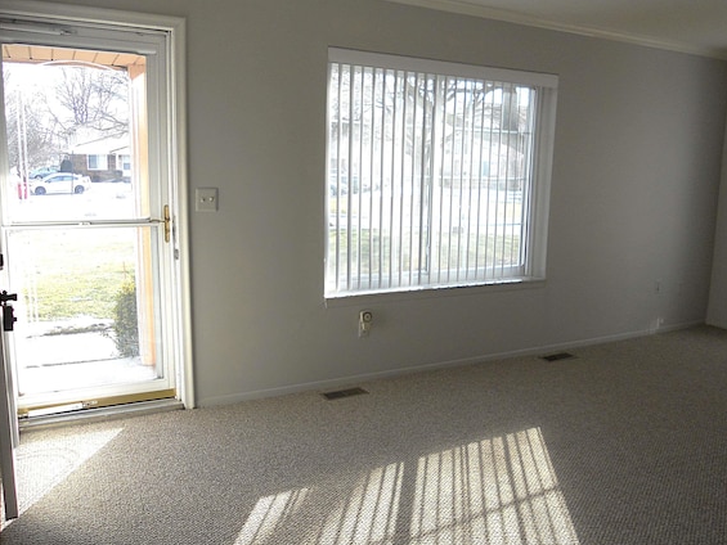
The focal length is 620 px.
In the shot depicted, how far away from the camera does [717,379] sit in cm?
417

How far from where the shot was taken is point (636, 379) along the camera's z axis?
413 centimetres

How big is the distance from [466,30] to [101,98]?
2267mm

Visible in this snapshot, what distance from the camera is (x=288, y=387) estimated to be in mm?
3797

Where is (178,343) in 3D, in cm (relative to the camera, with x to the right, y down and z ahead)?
(-104, 40, 351)

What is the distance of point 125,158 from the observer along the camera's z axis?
11.0 feet

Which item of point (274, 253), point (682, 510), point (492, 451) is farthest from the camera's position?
point (274, 253)

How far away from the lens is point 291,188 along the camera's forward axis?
142 inches

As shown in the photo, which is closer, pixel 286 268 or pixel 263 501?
pixel 263 501

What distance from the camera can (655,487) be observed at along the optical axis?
2.72m

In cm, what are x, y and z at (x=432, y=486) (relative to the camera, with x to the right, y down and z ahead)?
(31, 94, 271)

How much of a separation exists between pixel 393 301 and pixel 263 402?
105 centimetres

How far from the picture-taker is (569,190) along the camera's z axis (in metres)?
4.58

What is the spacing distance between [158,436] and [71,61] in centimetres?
195

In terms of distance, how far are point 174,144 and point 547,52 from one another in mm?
2657

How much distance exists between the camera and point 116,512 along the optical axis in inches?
98.1

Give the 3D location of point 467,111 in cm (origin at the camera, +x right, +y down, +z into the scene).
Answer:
(70, -109, 413)

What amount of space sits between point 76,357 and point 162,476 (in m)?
1.02

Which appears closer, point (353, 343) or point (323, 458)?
point (323, 458)

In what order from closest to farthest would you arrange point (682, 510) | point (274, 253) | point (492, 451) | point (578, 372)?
point (682, 510)
point (492, 451)
point (274, 253)
point (578, 372)

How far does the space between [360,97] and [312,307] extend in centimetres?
132

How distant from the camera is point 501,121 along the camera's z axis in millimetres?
4295

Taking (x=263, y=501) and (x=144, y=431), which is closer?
(x=263, y=501)
